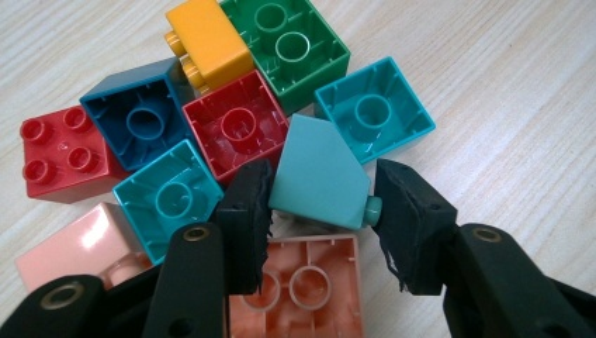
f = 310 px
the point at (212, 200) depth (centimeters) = 10.9
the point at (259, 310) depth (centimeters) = 9.5
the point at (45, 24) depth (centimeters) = 15.1
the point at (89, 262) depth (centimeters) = 9.2
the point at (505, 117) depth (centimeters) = 12.9
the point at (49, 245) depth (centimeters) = 9.3
